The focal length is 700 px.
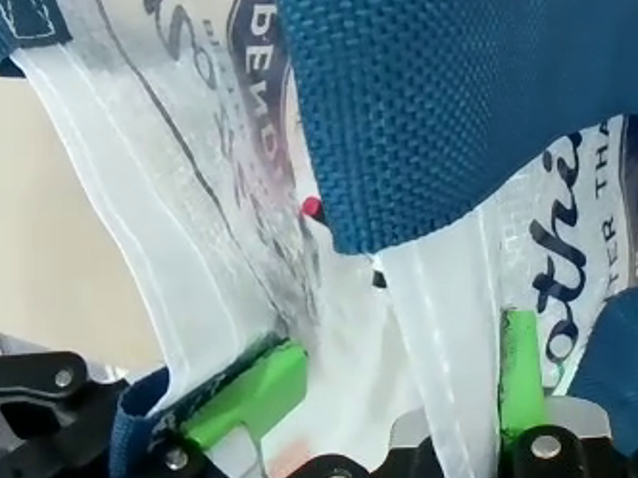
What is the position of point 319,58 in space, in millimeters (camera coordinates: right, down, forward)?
(0, -20, 78)

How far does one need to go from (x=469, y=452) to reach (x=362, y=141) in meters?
0.05

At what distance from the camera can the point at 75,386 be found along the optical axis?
0.538 ft

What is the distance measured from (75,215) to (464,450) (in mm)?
467

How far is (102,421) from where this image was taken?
6.07 inches

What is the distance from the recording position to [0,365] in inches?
6.81

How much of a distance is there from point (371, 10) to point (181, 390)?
102mm

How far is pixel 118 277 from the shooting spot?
0.52 metres

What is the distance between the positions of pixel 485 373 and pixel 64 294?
20.17 inches

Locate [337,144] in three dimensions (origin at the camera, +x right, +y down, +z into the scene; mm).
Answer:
(2, -11, 82)

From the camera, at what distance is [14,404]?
0.534 ft

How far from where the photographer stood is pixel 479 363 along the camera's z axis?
0.337 ft

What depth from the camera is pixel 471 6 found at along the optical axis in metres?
0.08

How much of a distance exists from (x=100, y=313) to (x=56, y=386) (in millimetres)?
397

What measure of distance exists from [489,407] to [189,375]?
0.238ft

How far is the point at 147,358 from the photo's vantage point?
0.54 metres

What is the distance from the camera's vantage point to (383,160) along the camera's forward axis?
0.08 meters

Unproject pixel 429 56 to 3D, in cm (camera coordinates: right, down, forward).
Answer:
(1.3, -2.1, 7.8)
